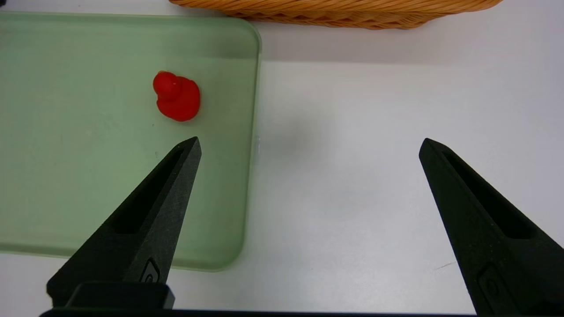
To grasp the small red duck, the gripper must open about 1.8 inches.
The green tray appears at a camera distance of 12.3 inches.
From the look of it, the white table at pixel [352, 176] is 11.7 inches from the camera.
Between the white table and the green tray at pixel [66, 176], the distance is 12.3 inches.
